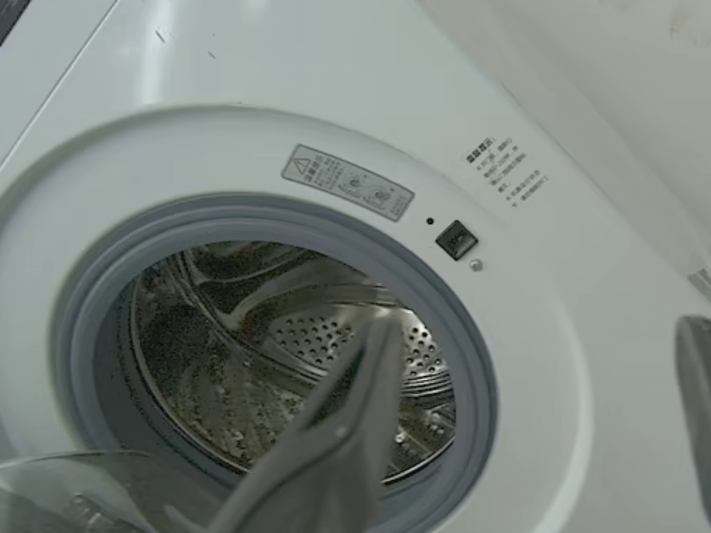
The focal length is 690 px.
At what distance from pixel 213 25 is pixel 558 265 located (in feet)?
0.830

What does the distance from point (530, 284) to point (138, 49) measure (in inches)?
11.13

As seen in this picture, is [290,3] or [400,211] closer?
[290,3]

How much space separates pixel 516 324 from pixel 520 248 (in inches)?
2.45

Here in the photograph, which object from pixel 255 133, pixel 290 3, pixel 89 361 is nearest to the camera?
pixel 290 3

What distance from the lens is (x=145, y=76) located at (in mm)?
466

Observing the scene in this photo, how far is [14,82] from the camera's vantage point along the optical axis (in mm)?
491

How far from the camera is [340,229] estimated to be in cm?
49.5

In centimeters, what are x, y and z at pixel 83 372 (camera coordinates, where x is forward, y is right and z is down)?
(59.8, -20.6, 8.3)

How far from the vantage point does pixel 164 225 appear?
52.0 cm

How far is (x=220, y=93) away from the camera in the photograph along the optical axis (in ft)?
1.497

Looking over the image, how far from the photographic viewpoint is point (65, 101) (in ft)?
1.598

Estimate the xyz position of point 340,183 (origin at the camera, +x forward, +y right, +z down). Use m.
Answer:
(0.481, -0.009, -0.055)

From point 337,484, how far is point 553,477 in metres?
0.502

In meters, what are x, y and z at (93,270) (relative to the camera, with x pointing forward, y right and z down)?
(0.554, -0.183, 0.004)

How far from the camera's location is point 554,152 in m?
0.419

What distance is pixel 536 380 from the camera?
50.9cm

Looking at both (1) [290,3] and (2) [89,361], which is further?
(2) [89,361]

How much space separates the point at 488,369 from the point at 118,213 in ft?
0.917

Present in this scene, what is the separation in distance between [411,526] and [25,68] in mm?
436

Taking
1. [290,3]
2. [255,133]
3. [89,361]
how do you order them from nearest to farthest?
[290,3] < [255,133] < [89,361]

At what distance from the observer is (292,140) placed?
47.5 cm

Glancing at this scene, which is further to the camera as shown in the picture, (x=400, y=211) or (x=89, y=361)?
(x=89, y=361)
